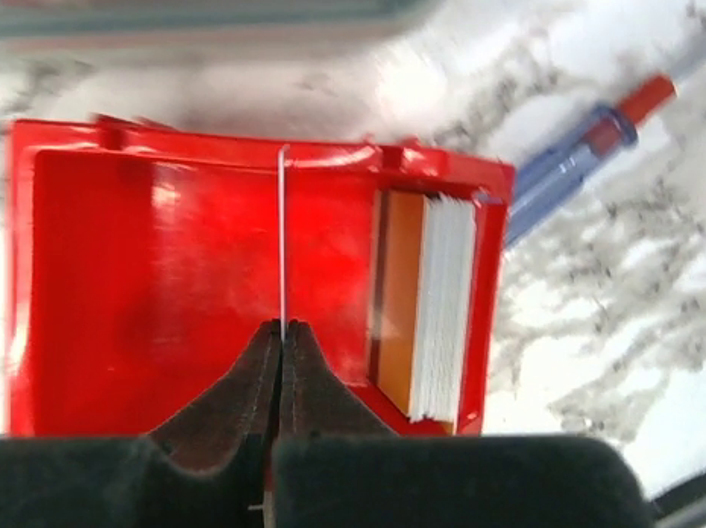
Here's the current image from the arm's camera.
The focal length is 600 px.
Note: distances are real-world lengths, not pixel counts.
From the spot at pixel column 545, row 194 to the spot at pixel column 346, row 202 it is 9.0 cm.
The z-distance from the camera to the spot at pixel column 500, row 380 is 28.9 cm.
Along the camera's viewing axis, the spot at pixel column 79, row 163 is 21.3 cm out.
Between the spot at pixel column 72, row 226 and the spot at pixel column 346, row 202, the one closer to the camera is the spot at pixel column 72, row 226.
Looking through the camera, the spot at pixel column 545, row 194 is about 27.4 cm away.
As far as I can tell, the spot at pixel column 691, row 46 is 27.1 cm from the camera.
